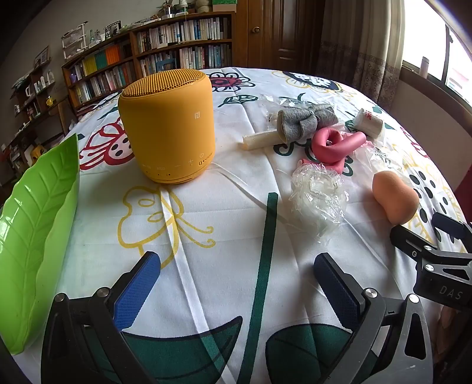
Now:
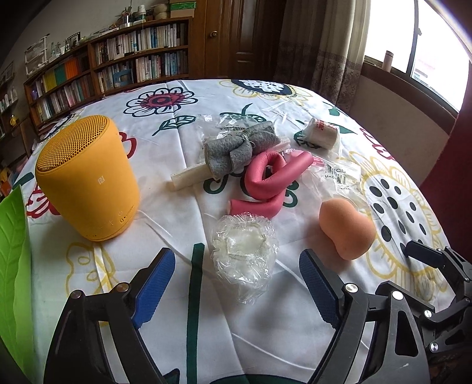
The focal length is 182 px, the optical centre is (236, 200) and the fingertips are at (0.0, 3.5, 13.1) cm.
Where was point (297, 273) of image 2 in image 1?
[356, 229]
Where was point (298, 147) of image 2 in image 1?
[350, 132]
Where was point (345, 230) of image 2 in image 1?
[396, 195]
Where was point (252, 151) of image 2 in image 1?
[317, 125]
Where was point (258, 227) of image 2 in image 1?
[329, 180]
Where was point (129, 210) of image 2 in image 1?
[208, 156]
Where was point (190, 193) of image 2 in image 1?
[262, 153]
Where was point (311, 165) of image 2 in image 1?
[363, 144]
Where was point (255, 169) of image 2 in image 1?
[321, 138]
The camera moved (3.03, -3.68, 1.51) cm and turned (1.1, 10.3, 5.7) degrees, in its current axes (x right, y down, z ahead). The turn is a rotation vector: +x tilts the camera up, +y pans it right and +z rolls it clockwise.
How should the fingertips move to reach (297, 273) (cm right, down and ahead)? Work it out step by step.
In image 1: (356, 229)
Lens distortion: too large to triangulate
Estimated depth ≈ 12.2 cm
Right of the camera ≈ 4.5 cm
Down from the camera ≈ 5.4 cm
From the fingertips = (right, down, depth) − fingertips = (4.5, 5.4, 12.2) − (0.0, 3.5, 13.1) = (4.5, 1.9, -0.9) cm
Would the fingertips close on that exact spot? maybe
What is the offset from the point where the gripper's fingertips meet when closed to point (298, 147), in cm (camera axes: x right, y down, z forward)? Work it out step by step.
In image 1: (350, 132)
Lens distortion: too large to triangulate
Estimated depth ≈ 22.2 cm
Right of the camera ≈ 8.1 cm
Down from the camera ≈ -6.9 cm
From the fingertips = (right, down, depth) − fingertips = (8.1, -6.9, 22.2) − (0.0, 3.5, 13.1) = (8.1, -10.4, 9.1) cm
Would the fingertips close on that exact spot? no
